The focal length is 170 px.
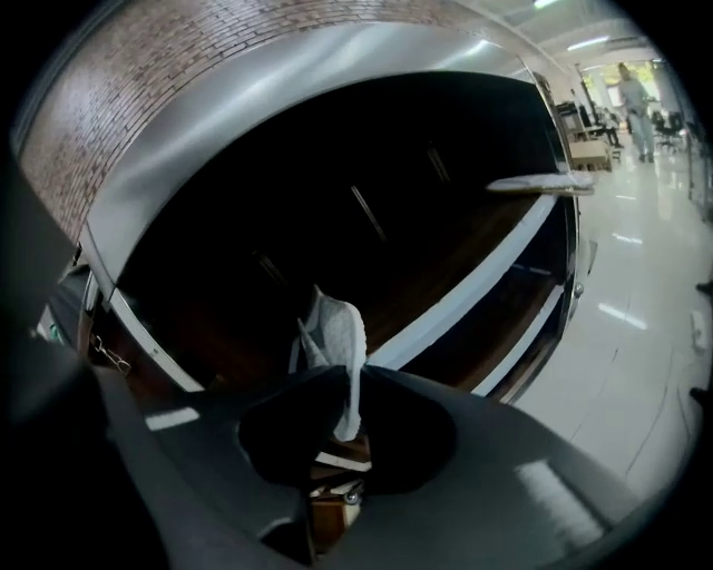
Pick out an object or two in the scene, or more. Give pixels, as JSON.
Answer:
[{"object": "grey slipper", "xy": [334, 333]}]

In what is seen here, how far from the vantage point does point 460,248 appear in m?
0.266

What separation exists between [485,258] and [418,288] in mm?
111

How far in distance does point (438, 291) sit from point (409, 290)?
1.99 inches

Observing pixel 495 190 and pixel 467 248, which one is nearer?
pixel 467 248

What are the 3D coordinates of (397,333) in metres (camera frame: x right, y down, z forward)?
(0.050, 0.061, 0.198)

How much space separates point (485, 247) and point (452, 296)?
0.116 m

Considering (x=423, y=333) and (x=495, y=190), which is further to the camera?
(x=495, y=190)

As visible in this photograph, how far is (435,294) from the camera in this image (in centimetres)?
22.0

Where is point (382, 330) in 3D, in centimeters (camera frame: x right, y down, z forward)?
(3.6, 6.3, 22.1)

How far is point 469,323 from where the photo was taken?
449mm

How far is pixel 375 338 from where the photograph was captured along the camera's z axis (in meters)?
0.214

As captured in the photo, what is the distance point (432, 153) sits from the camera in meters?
0.503

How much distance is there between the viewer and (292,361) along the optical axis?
28.1cm

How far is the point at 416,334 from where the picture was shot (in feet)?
0.623

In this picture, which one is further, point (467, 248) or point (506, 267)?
point (467, 248)

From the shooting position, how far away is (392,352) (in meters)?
0.188

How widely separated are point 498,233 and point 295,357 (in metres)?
0.425
